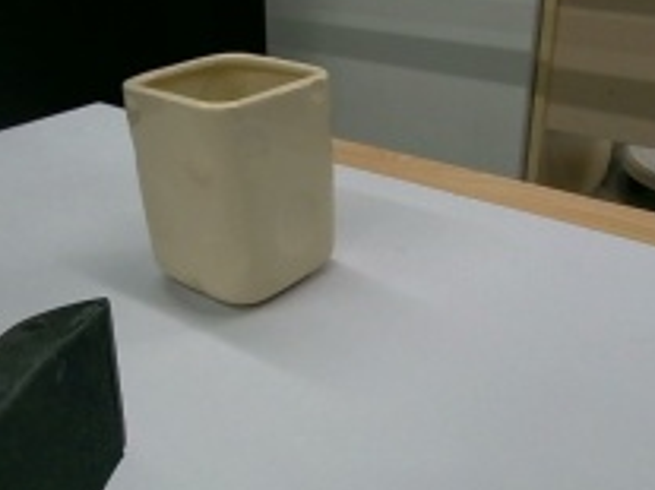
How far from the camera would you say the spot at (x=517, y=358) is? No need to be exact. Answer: 305mm
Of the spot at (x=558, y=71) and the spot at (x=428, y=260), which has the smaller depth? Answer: The spot at (x=428, y=260)
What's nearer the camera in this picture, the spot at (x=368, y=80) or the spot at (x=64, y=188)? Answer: The spot at (x=64, y=188)
